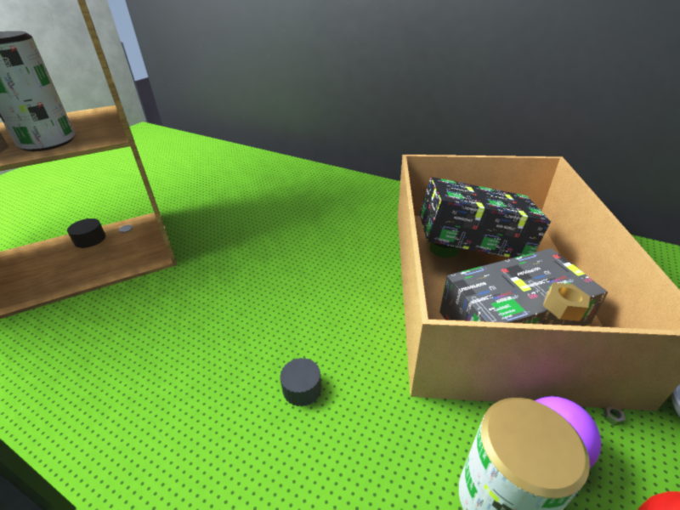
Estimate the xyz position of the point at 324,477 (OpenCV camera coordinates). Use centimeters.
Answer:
(-1.5, 21.2, 37.4)

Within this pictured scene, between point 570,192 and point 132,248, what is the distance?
710 mm

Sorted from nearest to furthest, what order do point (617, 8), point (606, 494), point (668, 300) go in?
point (606, 494) → point (668, 300) → point (617, 8)

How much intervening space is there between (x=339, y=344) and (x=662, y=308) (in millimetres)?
352

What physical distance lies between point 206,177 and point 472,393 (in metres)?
0.709

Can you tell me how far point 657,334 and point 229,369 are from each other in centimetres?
43.8

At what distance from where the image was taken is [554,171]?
2.148 ft

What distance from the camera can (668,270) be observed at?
598 millimetres

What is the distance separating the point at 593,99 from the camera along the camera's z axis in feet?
2.165

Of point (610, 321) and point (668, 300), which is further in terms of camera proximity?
point (610, 321)

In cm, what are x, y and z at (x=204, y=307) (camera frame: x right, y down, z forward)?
(-19.2, 7.4, 55.5)

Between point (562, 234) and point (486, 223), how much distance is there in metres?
0.175

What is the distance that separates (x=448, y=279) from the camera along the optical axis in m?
0.491

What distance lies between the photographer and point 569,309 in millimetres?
418

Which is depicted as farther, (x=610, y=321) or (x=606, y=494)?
(x=610, y=321)

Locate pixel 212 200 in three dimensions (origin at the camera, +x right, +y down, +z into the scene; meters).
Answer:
(-0.257, -0.111, 0.794)

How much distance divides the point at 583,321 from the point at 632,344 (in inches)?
5.20

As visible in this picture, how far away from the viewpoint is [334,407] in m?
0.430

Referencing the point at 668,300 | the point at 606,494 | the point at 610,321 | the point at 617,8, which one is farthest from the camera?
the point at 617,8

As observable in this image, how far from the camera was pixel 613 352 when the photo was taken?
369mm

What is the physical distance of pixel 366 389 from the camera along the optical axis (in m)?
0.447

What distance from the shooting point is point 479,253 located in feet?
2.083

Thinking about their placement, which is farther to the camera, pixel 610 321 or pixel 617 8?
pixel 617 8
